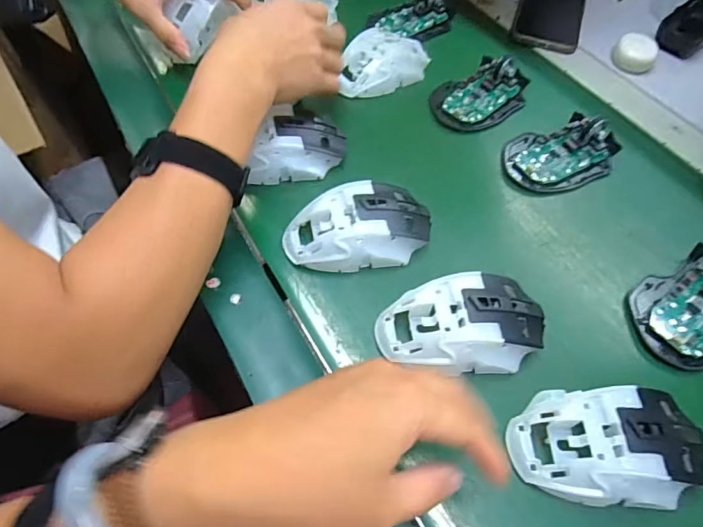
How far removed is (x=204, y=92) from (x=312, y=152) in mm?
108

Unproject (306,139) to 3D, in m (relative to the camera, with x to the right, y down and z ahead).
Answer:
(-0.039, -0.106, 0.396)

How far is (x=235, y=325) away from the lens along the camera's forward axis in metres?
0.33

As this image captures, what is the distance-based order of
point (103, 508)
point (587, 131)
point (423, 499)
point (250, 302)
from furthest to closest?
point (587, 131) → point (250, 302) → point (423, 499) → point (103, 508)

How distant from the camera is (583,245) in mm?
384

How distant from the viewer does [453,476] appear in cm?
22.0

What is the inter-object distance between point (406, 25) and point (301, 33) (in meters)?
0.23

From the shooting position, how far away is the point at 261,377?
0.31m

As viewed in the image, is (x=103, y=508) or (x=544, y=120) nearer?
(x=103, y=508)

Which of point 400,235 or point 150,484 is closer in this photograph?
point 150,484

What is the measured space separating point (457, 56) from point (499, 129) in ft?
0.40

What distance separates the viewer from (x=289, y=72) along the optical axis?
0.36m

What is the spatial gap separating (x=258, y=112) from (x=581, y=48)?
16.56 inches

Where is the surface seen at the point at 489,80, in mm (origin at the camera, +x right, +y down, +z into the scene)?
(142, -189, 480)

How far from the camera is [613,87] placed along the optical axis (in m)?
0.51

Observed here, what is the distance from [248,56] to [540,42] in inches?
14.92

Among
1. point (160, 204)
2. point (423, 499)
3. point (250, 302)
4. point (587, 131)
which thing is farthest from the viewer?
point (587, 131)

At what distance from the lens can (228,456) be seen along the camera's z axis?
17.9 centimetres

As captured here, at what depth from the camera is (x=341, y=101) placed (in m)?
0.47

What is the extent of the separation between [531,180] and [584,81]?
190 millimetres

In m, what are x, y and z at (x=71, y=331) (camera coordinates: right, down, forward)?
(-0.149, 0.036, 0.246)

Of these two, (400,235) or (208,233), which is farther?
(400,235)

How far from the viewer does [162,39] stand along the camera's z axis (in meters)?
0.46
